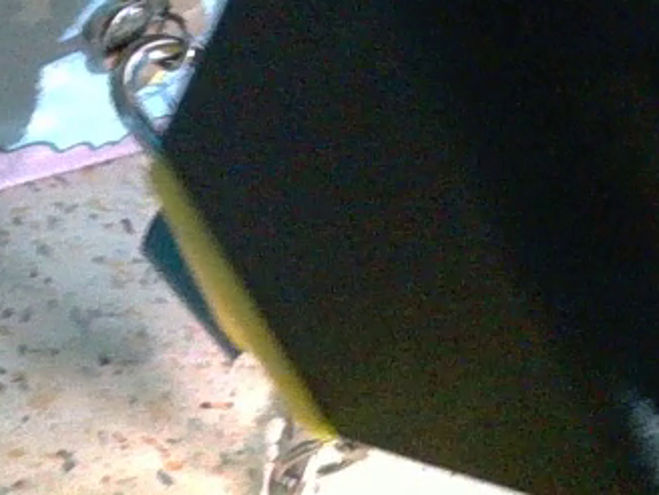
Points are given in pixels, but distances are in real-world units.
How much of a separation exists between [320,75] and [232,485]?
9.6 centimetres

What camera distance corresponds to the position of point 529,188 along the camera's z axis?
0.174 feet

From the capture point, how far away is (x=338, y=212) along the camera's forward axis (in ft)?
0.209

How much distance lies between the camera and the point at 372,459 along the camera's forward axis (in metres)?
0.159

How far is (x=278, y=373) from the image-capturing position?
0.083 meters

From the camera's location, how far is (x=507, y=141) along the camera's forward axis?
52 mm

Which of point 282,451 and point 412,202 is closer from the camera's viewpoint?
point 412,202

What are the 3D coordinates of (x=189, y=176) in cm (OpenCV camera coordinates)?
(-1.3, -0.7, 7.4)

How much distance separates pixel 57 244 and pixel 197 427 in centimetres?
4.3

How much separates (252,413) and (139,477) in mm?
28

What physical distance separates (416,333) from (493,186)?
17 mm

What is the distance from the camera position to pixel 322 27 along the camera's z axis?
0.055 m

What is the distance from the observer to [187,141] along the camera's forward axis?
71 mm

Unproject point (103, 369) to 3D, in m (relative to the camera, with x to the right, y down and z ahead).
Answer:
(-0.039, 0.021, 0.133)

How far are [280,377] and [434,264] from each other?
0.030 metres

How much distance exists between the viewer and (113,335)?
138 mm

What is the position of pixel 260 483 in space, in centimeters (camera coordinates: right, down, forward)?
(-1.3, 4.3, 13.9)

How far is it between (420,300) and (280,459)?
0.295 feet

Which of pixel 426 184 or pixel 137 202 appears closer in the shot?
pixel 426 184

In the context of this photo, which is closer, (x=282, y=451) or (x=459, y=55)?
(x=459, y=55)

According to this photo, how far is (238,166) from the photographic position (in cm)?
6.8
